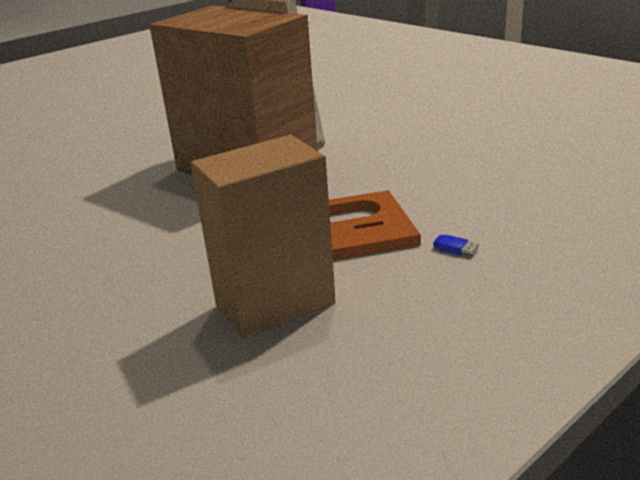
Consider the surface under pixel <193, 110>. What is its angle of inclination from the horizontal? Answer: 90°
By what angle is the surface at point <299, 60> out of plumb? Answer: 0°
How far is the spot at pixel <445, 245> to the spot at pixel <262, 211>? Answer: 17.4 cm
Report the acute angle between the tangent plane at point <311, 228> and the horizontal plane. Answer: 90°
